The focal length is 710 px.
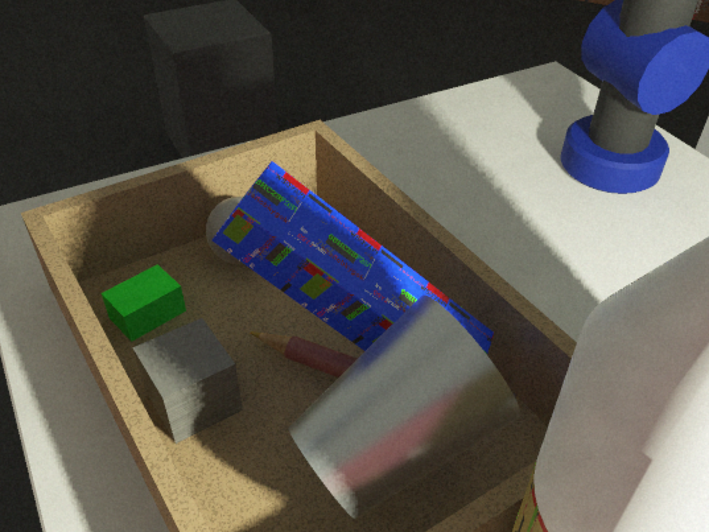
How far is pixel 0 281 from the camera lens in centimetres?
58.7

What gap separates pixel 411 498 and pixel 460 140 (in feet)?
1.414

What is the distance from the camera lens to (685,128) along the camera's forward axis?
2.451 meters

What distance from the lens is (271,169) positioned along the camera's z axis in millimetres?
436

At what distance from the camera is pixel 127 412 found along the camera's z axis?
401 mm

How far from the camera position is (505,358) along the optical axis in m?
0.498

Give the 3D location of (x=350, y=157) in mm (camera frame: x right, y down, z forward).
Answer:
(-3, -91, 596)

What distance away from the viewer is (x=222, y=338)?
539 mm

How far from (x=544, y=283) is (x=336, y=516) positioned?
10.84 inches

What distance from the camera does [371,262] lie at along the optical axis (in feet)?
1.465

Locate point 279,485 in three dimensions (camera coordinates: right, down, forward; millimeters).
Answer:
(-48, 140, 447)

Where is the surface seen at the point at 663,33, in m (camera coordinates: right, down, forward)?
(0.261, -0.196, 0.596)

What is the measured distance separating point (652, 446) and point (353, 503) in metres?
0.201

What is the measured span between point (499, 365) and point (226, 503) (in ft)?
0.694

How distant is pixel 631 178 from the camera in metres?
0.674

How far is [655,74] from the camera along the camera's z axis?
605 millimetres
